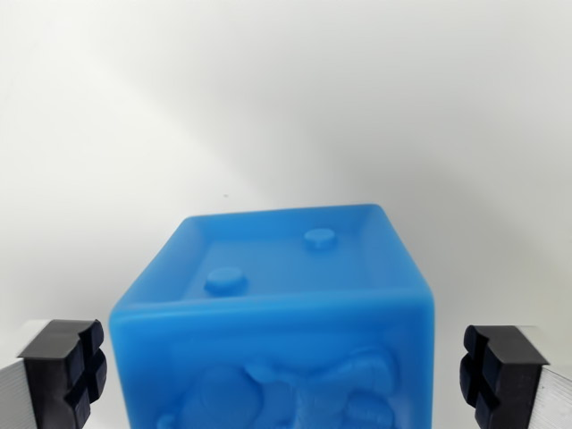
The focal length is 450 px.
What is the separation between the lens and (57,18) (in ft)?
0.362

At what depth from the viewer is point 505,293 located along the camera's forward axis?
13.0cm

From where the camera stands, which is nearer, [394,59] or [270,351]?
[270,351]

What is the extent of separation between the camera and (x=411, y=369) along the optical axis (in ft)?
0.258

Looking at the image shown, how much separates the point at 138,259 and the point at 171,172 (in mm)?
27

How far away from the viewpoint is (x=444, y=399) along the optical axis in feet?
0.459

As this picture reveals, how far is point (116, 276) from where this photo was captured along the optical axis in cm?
12.9

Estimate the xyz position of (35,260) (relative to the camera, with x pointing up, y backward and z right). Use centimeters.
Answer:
(-1.3, -12.8, -7.2)

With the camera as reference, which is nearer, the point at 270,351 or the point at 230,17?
the point at 270,351

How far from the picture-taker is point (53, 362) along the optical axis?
87 millimetres

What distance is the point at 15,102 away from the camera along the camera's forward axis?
0.116 m

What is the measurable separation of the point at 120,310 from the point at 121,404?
0.081 meters

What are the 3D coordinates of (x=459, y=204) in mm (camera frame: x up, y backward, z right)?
(3, -123, 45)

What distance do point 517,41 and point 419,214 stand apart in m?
0.048

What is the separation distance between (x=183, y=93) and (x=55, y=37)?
0.109 feet

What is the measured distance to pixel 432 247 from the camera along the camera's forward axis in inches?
4.98

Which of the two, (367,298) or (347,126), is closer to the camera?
(367,298)

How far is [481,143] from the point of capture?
11.9 centimetres

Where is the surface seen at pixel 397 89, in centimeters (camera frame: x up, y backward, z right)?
(3.2, -11.5, 2.6)

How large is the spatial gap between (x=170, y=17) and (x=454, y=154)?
7.9cm
